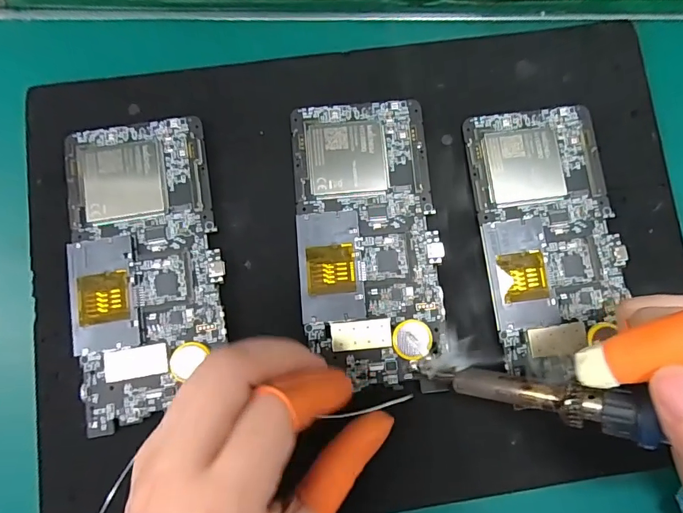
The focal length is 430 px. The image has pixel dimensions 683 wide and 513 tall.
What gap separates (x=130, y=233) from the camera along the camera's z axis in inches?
9.11

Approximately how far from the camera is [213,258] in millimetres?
229

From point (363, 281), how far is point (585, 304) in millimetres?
117

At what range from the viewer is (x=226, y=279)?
23.1 centimetres

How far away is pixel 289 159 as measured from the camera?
0.24 metres

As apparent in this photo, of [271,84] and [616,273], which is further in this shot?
[271,84]

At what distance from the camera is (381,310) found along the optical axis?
0.22 meters

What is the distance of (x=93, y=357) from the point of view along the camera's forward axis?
0.22m

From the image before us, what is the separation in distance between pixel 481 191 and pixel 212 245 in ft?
0.48

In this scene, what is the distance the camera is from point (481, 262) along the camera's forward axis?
0.22 meters

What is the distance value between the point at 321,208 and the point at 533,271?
0.382 feet

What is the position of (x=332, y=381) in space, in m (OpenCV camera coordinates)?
(-0.003, 0.051, 0.179)

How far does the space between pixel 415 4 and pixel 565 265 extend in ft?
0.57

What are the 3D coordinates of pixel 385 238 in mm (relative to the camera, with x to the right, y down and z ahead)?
(24, -10, 227)

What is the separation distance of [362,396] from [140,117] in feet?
0.63

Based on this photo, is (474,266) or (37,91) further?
(37,91)

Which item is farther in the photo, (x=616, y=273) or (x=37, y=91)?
(x=37, y=91)

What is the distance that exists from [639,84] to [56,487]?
385 millimetres

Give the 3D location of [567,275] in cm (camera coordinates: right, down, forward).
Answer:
(12.0, 1.0, 21.9)

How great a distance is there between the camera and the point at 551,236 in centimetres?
22.3

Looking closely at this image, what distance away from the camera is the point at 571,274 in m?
0.22
